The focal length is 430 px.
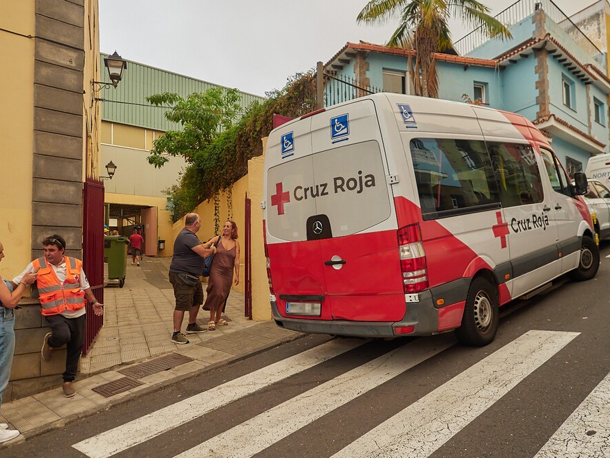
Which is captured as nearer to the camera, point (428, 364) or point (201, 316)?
point (428, 364)

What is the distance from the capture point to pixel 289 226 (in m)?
5.06

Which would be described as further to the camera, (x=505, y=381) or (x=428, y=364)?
(x=428, y=364)

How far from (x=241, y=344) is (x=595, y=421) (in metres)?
4.19

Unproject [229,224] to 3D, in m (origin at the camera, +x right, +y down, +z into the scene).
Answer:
(-1.25, -0.08, 7.16)

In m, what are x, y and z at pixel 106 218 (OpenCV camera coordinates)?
(-12.59, -0.70, 27.43)

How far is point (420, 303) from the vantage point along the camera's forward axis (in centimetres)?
408

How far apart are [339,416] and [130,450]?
1.66 meters

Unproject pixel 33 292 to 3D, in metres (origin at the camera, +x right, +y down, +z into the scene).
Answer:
(-3.00, 0.70, 4.77)

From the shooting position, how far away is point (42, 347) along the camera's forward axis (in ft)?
15.5

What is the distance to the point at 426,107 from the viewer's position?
465 centimetres

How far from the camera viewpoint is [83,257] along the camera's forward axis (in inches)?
229

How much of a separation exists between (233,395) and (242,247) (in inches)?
256

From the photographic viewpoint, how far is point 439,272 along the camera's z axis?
4244mm

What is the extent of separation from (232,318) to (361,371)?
3.73m

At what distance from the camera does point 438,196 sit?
4.40m

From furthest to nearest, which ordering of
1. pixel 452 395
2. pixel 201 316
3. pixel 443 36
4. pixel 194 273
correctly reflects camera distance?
pixel 443 36, pixel 201 316, pixel 194 273, pixel 452 395

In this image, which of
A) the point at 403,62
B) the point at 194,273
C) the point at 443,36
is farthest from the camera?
the point at 403,62

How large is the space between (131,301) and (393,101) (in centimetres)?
812

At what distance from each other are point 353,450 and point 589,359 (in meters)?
2.56

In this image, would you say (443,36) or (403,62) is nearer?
(443,36)

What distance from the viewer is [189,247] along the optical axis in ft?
20.4

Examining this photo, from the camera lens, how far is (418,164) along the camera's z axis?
4324mm
